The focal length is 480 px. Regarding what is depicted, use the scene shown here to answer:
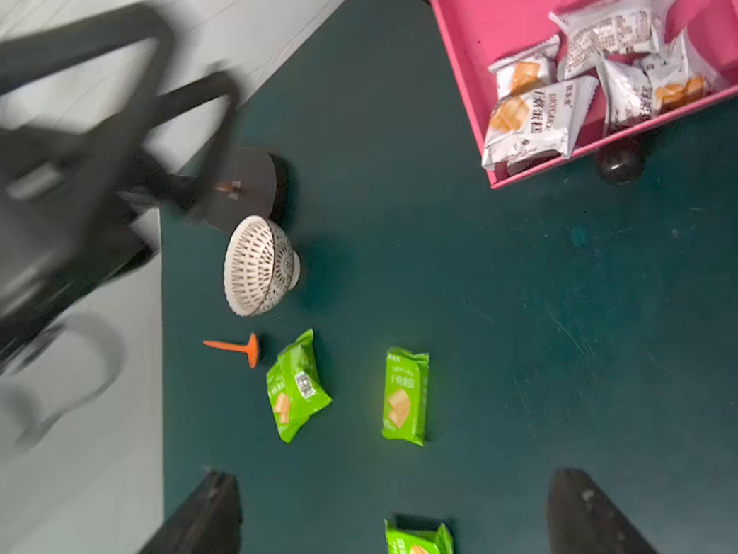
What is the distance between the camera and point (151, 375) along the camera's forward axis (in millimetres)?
882

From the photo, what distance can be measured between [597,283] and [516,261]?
65mm

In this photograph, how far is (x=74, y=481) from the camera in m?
0.77

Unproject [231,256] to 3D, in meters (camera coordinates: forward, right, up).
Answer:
(0.585, -0.167, 0.026)

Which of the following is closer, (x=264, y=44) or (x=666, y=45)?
(x=666, y=45)

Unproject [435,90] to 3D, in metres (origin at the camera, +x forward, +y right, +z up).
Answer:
(0.464, 0.067, 0.176)

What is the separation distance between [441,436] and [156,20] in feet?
1.20

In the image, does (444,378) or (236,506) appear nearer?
(236,506)

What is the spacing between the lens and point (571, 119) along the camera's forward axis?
30.1 cm

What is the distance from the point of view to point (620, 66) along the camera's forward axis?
0.28m

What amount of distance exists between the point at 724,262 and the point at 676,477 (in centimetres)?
12.8

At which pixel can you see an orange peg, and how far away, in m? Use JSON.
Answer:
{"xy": [247, 348], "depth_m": 0.633}

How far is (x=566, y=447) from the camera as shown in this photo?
0.35 meters

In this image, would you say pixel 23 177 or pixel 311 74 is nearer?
pixel 23 177

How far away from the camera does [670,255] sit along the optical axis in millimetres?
313

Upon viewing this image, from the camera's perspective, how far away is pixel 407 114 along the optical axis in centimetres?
48.7

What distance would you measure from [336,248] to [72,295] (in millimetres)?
371

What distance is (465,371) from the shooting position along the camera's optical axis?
0.41 m
